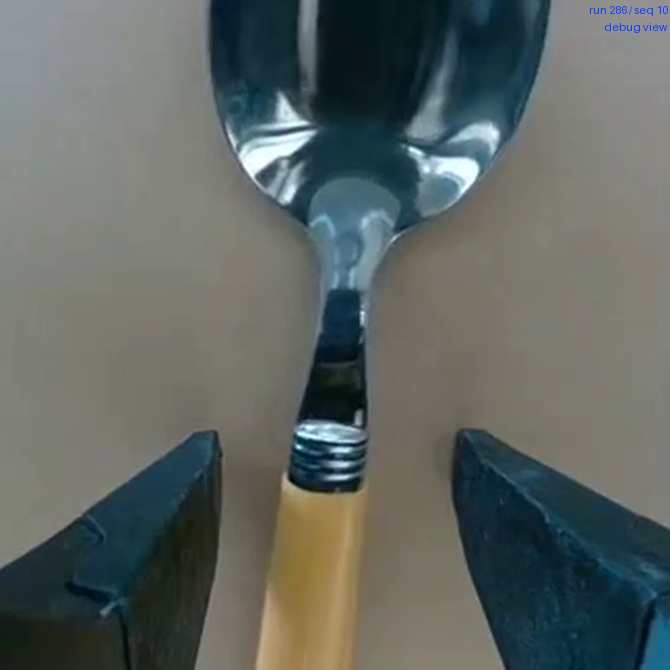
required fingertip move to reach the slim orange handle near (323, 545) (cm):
left 0.5, then down 0.9, then back 0.7
